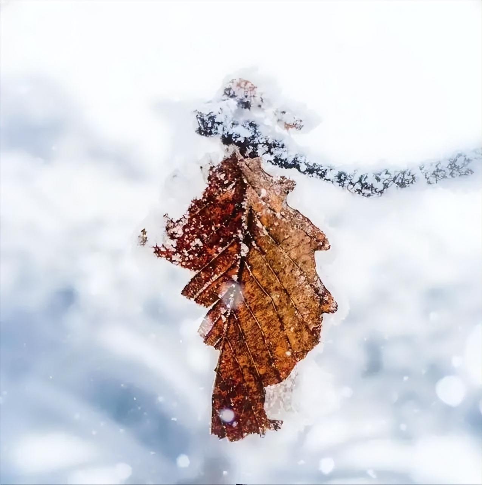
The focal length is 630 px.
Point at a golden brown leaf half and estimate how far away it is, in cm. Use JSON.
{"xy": [249, 286], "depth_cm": 18.0}
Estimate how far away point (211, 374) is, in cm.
19.5
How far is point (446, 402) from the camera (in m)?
0.20
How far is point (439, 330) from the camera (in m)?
0.20
